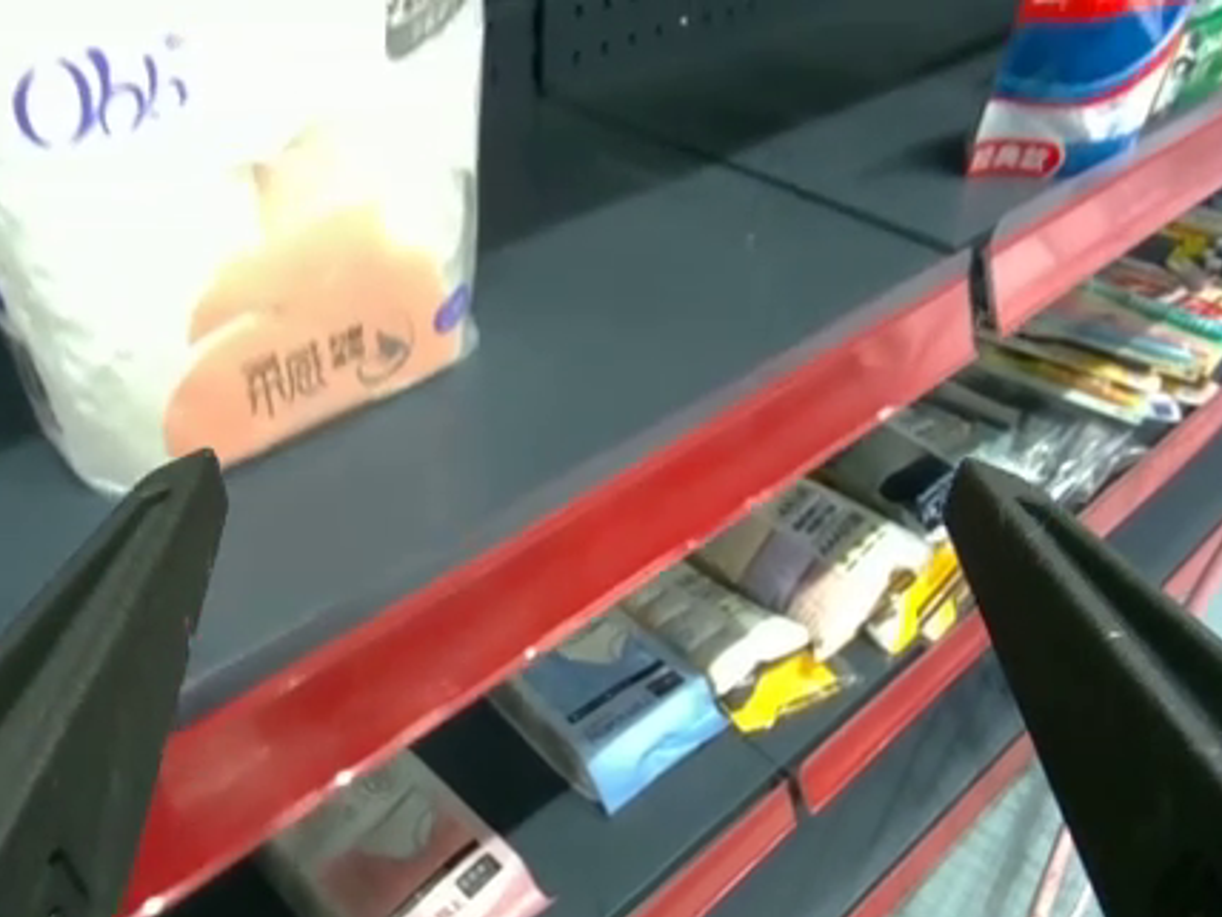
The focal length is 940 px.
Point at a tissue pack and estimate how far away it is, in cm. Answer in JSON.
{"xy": [609, 704], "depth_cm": 70.6}
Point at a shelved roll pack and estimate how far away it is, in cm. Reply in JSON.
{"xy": [201, 155], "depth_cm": 25.1}
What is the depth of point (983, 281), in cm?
43.0
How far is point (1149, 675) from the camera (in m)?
0.09
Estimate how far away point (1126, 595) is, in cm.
10.0
